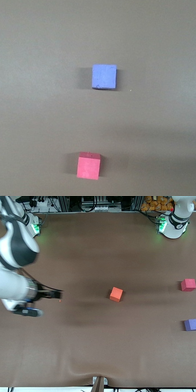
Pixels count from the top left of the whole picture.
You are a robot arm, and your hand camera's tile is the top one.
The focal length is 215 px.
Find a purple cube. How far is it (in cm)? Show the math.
Location: (104, 77)
Edge pixels: (103, 89), (104, 64)
Size in the image = √((104 − 103)² + (89 − 64)²) = 25 px
Real size ≈ 6.5 cm
Distance from the camera = focal length × real size ÷ size in the image = 215 × 6.5 ÷ 25 = 55.9 cm
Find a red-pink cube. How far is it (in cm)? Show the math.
Location: (88, 166)
Edge pixels: (78, 164), (100, 167)
Size in the image = √((100 − 78)² + (167 − 164)²) = 22 px
Real size ≈ 6.3 cm
Distance from the camera = focal length × real size ÷ size in the image = 215 × 6.3 ÷ 22 = 61.6 cm
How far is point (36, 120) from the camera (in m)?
0.64
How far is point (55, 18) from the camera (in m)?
0.59
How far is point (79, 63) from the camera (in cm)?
60.9
